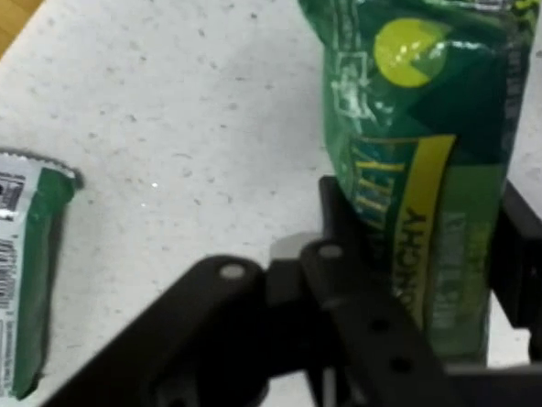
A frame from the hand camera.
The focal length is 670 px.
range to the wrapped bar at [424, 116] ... 124 mm
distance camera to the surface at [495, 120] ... 125 mm
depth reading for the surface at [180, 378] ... 103 mm
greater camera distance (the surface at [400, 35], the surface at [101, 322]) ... The surface at [101, 322]
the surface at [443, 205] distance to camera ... 137 mm
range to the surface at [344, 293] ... 111 mm
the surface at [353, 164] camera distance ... 137 mm
